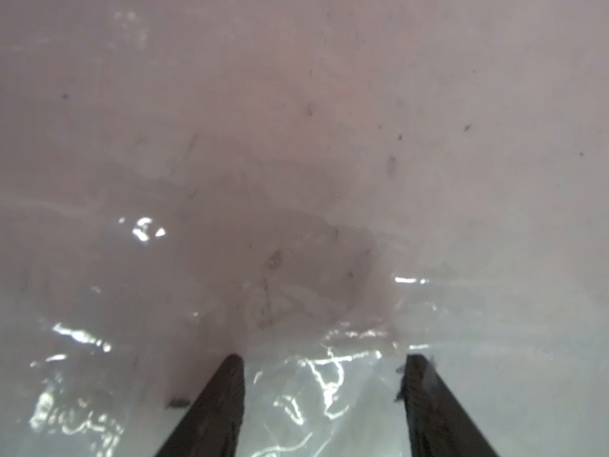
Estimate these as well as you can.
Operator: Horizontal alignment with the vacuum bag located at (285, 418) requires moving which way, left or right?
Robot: left
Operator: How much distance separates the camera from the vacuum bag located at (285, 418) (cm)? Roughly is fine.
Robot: ~10 centimeters
